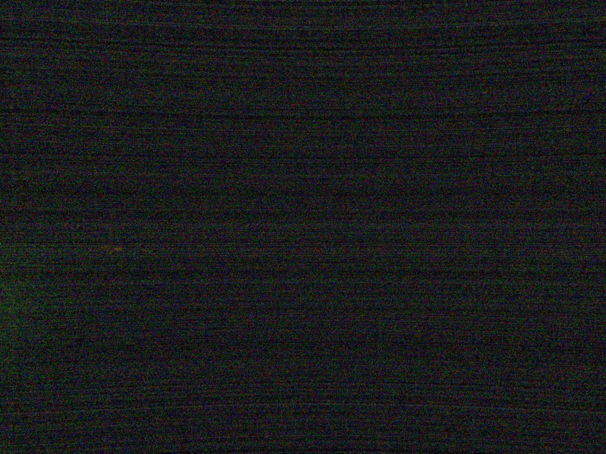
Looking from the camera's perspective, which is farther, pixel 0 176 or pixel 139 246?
pixel 0 176

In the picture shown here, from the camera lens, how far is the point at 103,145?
36.8 metres

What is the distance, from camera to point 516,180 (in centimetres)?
1473

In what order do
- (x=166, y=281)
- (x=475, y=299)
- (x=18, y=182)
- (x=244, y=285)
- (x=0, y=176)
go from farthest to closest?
(x=0, y=176) > (x=18, y=182) > (x=166, y=281) > (x=244, y=285) > (x=475, y=299)

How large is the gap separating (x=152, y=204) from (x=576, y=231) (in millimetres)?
25283

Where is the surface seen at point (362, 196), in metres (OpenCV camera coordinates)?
(2.77, -1.34, 17.16)

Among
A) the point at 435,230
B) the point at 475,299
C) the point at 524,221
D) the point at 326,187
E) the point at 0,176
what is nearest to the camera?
the point at 475,299

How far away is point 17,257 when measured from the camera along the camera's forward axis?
2521 cm

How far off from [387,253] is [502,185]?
229 inches

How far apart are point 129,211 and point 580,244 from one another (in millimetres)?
25820

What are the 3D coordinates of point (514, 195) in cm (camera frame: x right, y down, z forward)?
(815, -118, 1399)

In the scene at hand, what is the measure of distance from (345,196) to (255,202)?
5643mm

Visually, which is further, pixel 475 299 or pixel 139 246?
pixel 139 246

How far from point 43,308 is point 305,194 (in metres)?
13.6

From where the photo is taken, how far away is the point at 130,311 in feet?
24.8

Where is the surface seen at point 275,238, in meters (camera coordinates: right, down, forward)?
(-1.49, 0.59, 20.13)

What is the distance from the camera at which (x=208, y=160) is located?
1062 inches

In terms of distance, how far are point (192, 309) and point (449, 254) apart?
33.4 feet

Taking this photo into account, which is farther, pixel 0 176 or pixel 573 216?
pixel 0 176

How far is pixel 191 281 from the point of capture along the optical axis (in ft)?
40.1

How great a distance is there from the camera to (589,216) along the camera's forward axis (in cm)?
1233

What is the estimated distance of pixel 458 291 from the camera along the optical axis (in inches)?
383

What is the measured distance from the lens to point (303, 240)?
748 inches
